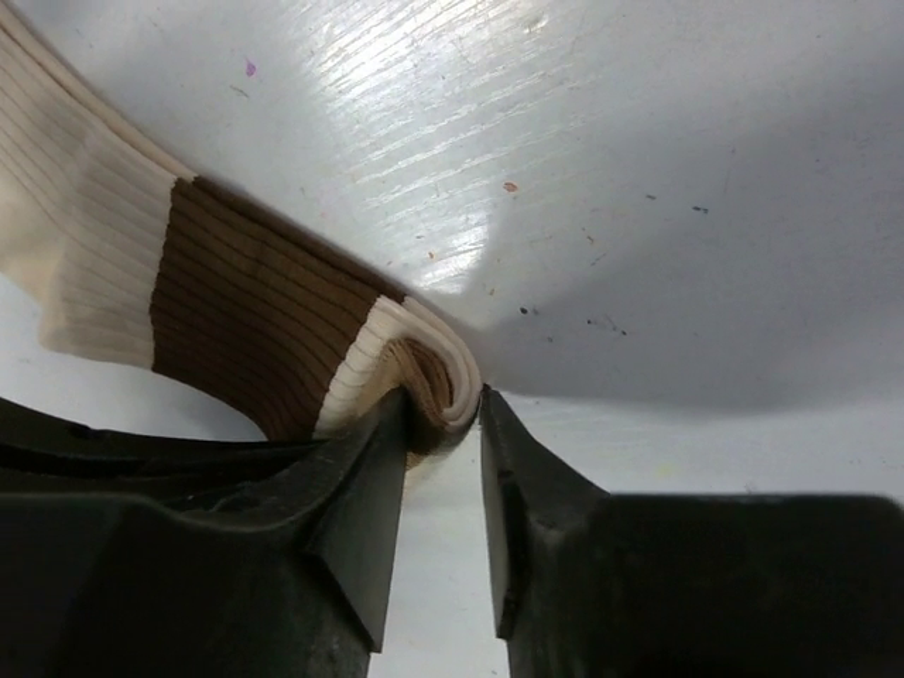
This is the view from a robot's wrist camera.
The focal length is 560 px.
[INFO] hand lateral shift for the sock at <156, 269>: 9 centimetres left.
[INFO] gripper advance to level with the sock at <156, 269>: 4 centimetres.
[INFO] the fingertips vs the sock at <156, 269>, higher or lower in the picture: Lower.
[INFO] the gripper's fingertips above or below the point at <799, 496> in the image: Above.
